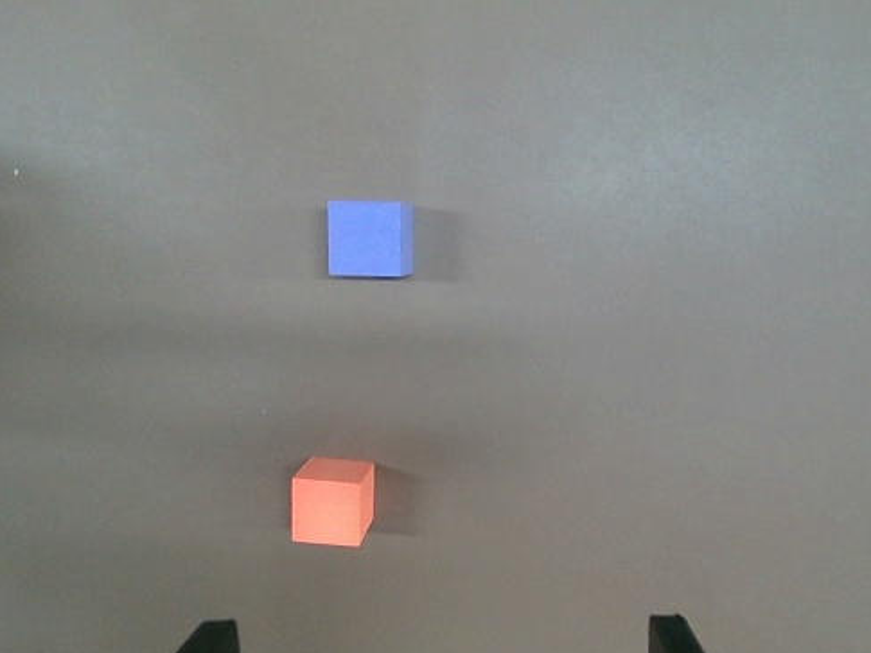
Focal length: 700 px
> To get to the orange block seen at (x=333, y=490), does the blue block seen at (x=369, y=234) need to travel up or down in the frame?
down
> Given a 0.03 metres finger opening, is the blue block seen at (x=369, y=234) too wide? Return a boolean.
true
